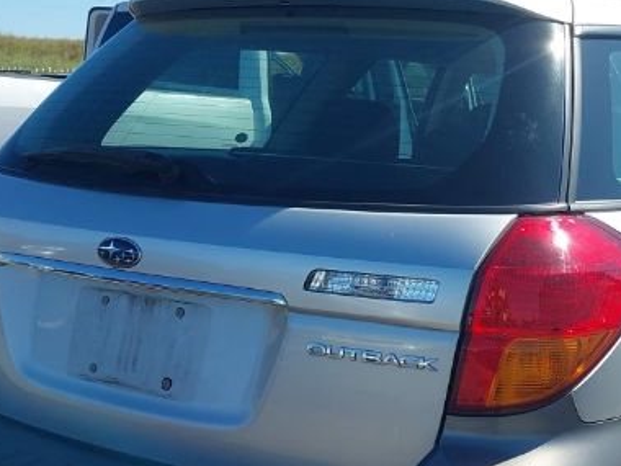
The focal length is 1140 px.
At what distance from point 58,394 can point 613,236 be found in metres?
1.31

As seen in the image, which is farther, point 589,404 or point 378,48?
point 378,48

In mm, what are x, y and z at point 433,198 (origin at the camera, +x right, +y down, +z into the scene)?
(254, -71, 2330)

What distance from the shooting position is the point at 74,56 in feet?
237

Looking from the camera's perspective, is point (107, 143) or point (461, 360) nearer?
point (461, 360)

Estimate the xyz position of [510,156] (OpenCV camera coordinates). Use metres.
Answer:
(0.42, -0.16, 2.38)

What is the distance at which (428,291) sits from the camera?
2188 mm

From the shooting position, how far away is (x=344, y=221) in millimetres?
2334

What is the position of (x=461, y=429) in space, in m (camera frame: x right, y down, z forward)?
(0.29, 0.38, 2.18)

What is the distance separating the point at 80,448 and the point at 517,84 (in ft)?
4.22

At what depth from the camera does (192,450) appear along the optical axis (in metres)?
2.46

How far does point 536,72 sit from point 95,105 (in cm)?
125

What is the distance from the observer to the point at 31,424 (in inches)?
110

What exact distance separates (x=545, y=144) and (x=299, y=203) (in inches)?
21.2

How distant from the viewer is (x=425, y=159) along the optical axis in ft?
8.00

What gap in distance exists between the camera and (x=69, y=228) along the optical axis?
2682mm

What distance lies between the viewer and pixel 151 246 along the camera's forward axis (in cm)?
251

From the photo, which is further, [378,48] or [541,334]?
[378,48]

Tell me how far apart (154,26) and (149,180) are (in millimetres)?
662

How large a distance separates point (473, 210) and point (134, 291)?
78cm

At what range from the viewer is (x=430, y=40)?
262cm
